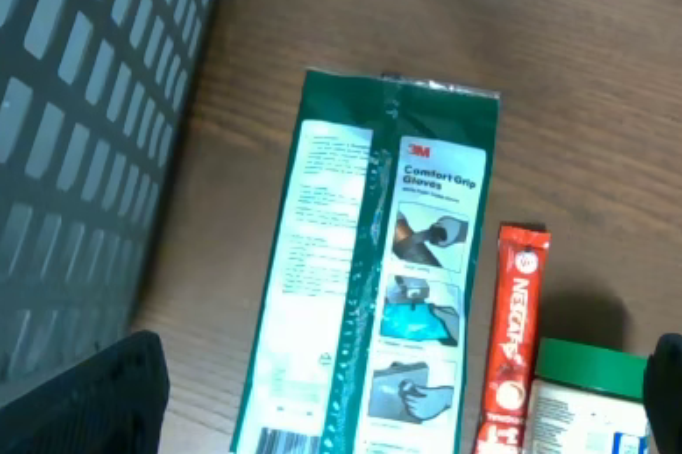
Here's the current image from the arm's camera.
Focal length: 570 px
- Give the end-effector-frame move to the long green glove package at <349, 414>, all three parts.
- Left: 3.1 cm / down: 21.2 cm / forward: 16.8 cm.
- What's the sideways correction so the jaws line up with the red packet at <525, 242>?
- Right: 8.3 cm.
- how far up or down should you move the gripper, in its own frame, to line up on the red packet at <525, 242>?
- Down: 14.4 cm.
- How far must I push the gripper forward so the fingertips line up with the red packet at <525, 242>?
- 24.9 cm.
